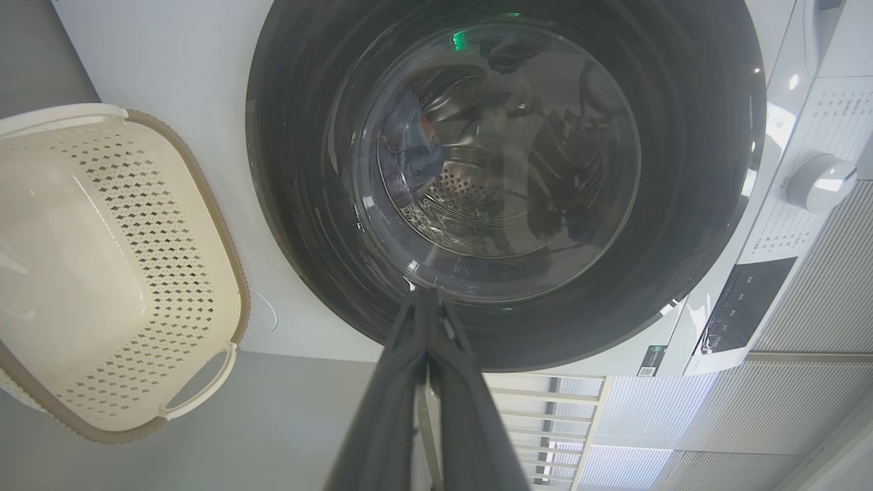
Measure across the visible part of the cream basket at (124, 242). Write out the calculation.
Actual size: about 30.0 cm
Opposite edges: (124, 110), (124, 441)
Size in pixels = 441 - 110 = 331 px
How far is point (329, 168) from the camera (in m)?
0.344
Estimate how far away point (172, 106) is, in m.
0.352
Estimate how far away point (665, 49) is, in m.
0.238
